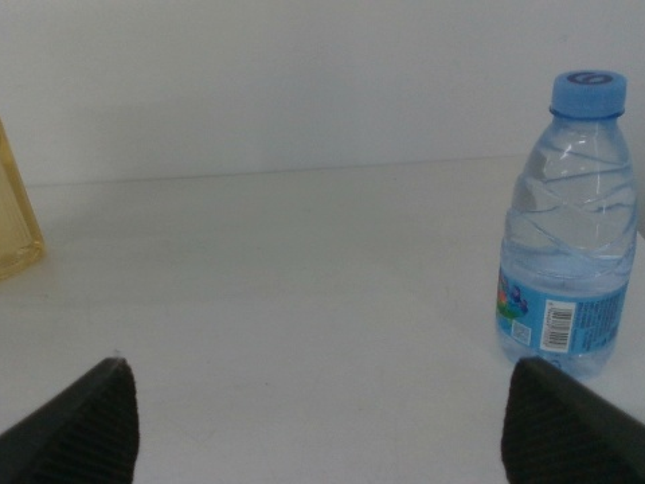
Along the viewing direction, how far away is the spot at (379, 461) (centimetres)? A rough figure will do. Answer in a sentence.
The distance between the lens and the spot at (379, 461) is 30 centimetres.

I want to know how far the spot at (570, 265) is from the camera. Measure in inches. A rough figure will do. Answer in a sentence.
The camera sees the spot at (570, 265) at a depth of 12 inches.

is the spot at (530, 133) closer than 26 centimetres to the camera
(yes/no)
No.

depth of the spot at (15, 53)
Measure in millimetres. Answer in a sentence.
The estimated depth of the spot at (15, 53) from the camera is 584 millimetres.

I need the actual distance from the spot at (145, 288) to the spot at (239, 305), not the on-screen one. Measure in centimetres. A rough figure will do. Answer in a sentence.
As the crow flies, the spot at (145, 288) to the spot at (239, 305) is 8 centimetres.

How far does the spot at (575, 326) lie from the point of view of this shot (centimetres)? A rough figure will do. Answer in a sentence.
The spot at (575, 326) is at a depth of 32 centimetres.

